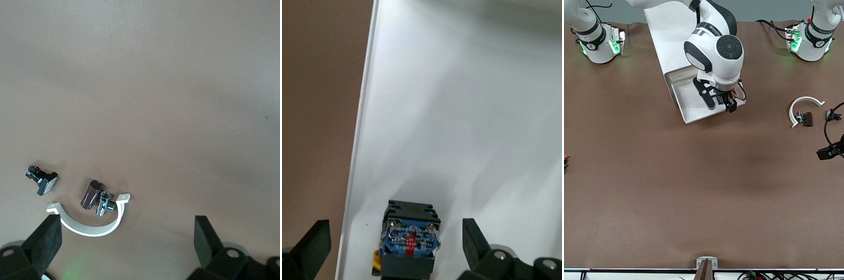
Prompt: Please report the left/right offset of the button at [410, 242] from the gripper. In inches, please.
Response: Right by 0.4 in

